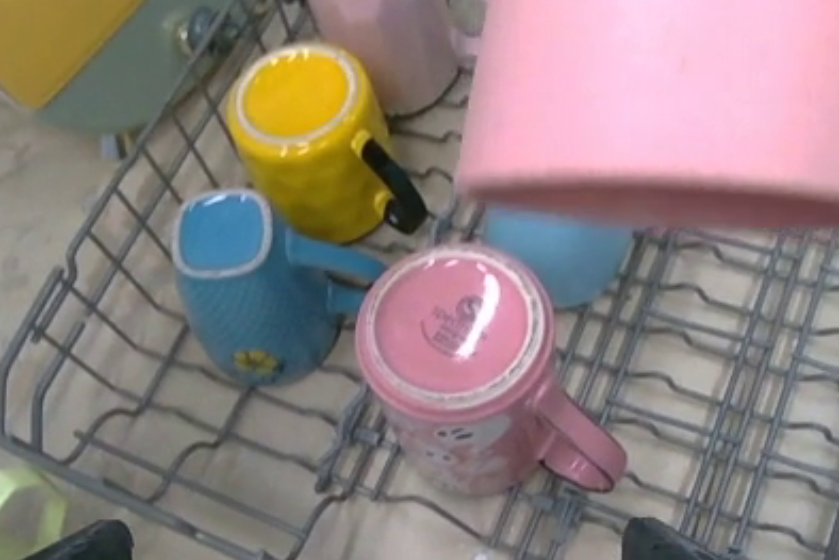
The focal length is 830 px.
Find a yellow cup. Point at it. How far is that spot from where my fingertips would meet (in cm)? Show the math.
Where the fingertips would meet: pixel (373, 544), depth ≈ 14.8 cm
Yellow cup: pixel (303, 111), depth ≈ 44.8 cm
Forward = object depth − fingertip depth = 44.8 − 14.8 = 30.0 cm
Right of the fingertips ≈ -5.5 cm
Down from the fingertips ≈ -18.4 cm
Straight-line distance = √(forward² + right² + down²) = √(30.0² + (-5.5)² + (-18.4)²) = 35.6 cm
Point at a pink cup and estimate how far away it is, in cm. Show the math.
Location: (458, 322)
Edge pixels: (394, 431), (552, 352)
Size in pixels = √((552 − 394)² + (431 − 352)²) = 177 px
Physical size ≈ 7.9 cm
Distance from the camera = focal length × physical size / size in pixels = 830 × 7.9 / 177 = 37.0 cm
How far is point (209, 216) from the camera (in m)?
0.41
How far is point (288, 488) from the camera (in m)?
0.47
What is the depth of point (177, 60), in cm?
53.5
